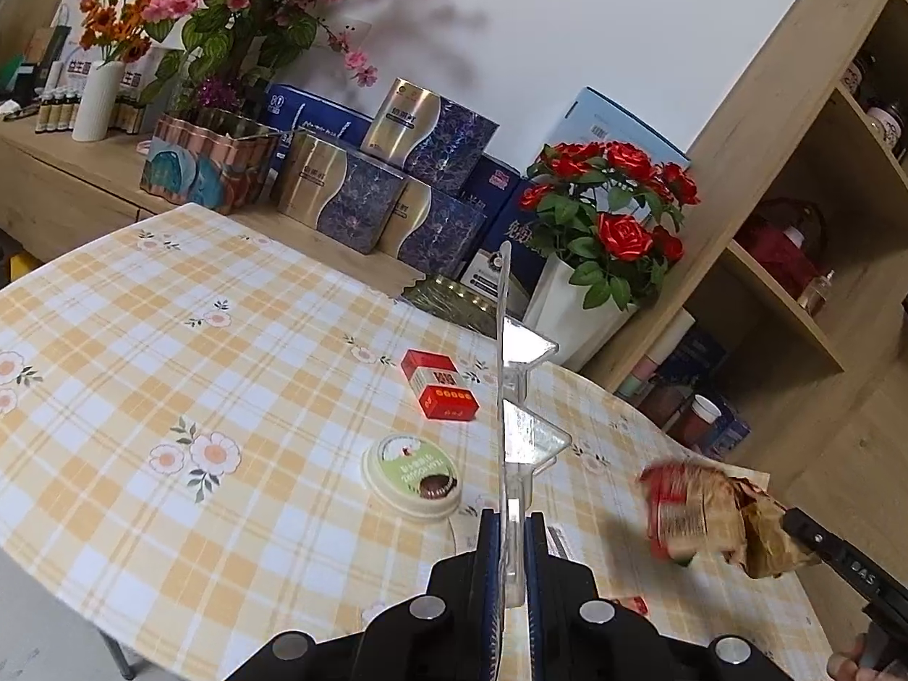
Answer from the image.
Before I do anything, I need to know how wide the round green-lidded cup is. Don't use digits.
eighty-three millimetres
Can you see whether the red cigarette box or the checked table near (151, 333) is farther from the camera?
the red cigarette box
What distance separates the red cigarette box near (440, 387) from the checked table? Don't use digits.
two hundred ninety-seven millimetres
